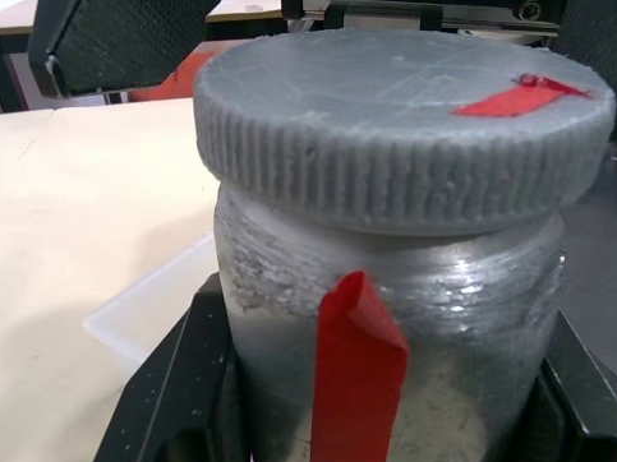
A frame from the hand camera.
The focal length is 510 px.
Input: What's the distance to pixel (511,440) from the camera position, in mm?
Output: 66 mm
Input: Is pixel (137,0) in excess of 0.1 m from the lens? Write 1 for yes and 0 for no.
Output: 0
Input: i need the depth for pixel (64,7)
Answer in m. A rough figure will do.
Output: 0.07 m
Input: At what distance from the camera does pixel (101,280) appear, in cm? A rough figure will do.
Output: 35 cm
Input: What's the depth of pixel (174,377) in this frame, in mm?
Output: 63 mm
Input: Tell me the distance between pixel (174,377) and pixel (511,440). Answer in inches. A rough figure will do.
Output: 2 in
